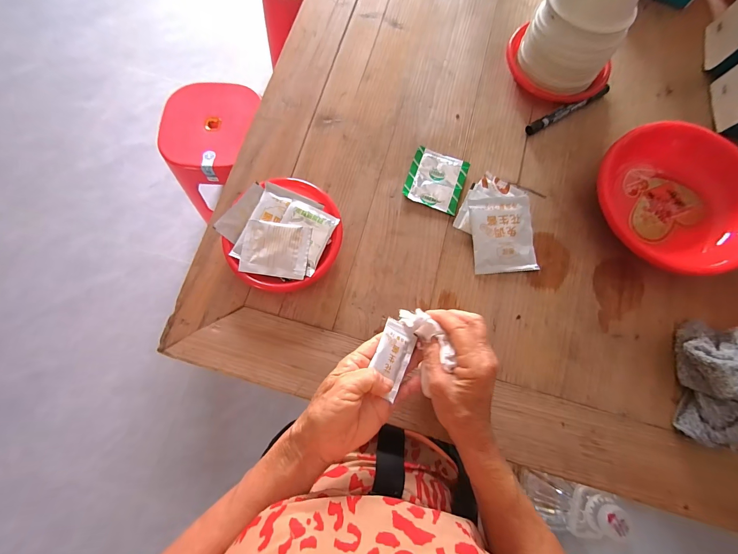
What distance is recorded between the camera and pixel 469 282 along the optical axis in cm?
40.2

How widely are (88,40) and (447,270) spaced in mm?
1994

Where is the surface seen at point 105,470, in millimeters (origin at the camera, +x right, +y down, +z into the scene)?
(-841, 617, 1025)

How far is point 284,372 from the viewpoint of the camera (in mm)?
375

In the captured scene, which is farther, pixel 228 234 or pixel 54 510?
pixel 54 510

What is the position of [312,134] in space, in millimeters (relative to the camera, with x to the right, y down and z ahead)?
(-80, -199, 449)

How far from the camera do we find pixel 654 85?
465 mm

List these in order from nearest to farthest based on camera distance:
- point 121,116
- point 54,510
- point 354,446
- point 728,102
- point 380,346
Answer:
point 354,446 < point 380,346 < point 728,102 < point 54,510 < point 121,116

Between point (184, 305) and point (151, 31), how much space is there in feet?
5.942

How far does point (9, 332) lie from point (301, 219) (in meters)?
1.441

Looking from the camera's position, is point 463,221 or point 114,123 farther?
point 114,123

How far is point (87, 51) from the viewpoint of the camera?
1423mm

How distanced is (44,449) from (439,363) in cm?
146.0

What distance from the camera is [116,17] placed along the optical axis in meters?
1.486

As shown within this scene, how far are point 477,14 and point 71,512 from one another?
64.56 inches

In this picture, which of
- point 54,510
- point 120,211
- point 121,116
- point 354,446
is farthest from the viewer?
point 121,116

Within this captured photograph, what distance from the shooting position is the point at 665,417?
0.360m

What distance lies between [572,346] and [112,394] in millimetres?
1346

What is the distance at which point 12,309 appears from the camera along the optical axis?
1.163 metres

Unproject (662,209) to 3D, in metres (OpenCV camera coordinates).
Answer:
(0.374, -0.086, 0.409)

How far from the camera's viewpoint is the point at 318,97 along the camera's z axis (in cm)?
46.2

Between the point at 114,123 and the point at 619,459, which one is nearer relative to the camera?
the point at 619,459

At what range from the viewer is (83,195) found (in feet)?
4.293
